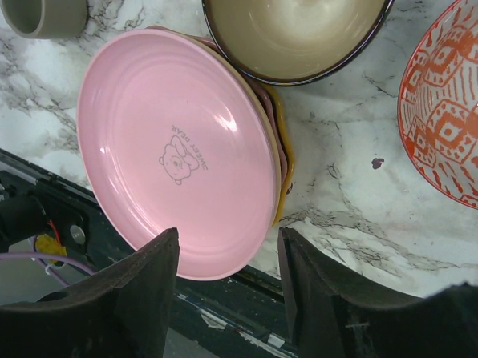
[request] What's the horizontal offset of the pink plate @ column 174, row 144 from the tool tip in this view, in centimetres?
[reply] left 4.9 centimetres
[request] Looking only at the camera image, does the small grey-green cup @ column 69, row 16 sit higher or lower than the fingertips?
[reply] higher
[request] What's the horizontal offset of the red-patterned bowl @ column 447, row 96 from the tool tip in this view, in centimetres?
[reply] right 13.1 centimetres
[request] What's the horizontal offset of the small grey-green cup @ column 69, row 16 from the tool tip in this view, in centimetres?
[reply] left 15.5 centimetres
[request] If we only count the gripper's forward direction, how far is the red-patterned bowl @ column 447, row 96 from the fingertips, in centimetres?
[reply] 8.5 centimetres
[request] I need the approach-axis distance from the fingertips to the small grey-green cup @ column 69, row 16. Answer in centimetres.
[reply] 23.5 centimetres
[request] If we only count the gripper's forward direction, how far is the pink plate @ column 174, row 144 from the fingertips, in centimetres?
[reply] 11.8 centimetres
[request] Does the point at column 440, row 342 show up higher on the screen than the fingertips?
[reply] no
